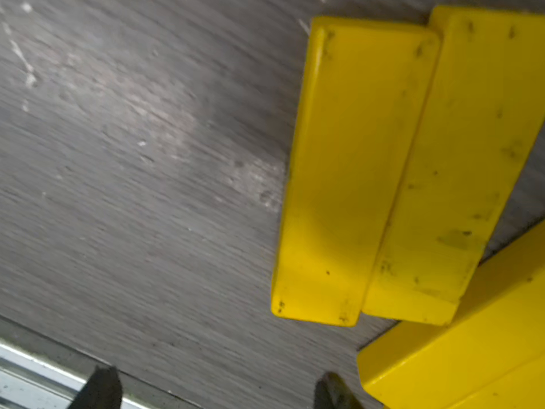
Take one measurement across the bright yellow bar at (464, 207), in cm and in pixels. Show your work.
Real size ≈ 9.2 cm
Edges: (437, 324), (510, 12)
Apparent size = sqrt((510 - 437)^2 + (324 - 12)^2) = 320 px
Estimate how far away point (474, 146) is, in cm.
10.3
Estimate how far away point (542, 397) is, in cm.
13.8
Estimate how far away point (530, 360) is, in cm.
13.2
